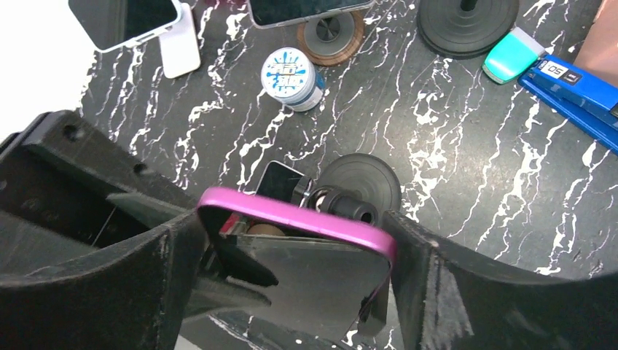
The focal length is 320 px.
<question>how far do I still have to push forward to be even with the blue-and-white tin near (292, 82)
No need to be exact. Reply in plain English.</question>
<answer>About 10 in along the axis.</answer>
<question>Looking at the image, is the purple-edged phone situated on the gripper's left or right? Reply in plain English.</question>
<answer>Should be right.</answer>
